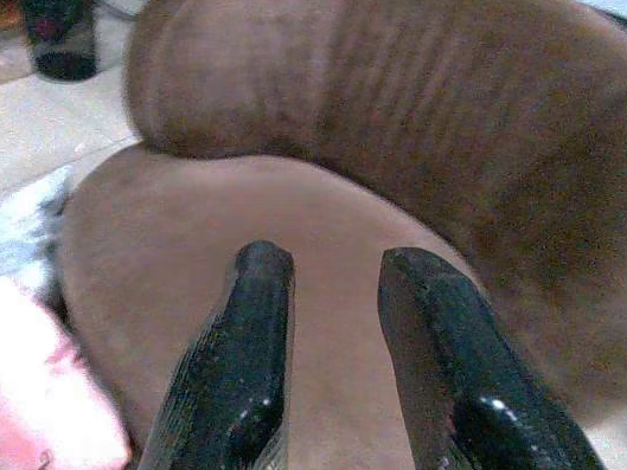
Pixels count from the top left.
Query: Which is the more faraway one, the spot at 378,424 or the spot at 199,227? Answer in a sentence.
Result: My answer is the spot at 199,227.
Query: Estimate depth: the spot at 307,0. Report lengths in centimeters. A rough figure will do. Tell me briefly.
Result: 72 cm or so.
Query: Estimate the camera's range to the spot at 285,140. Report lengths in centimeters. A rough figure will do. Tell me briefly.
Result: Maybe 82 cm.
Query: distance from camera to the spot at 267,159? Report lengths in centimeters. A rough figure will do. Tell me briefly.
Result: Around 82 cm.
